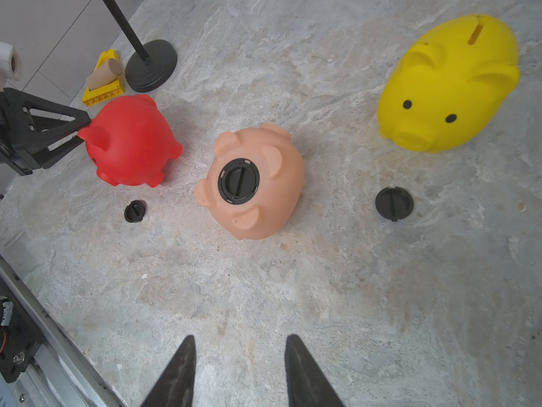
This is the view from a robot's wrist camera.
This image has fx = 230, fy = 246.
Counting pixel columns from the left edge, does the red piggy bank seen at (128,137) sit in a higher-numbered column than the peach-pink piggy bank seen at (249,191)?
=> No
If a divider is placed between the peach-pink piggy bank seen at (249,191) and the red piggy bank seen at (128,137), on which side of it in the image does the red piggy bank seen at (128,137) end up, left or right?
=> Left
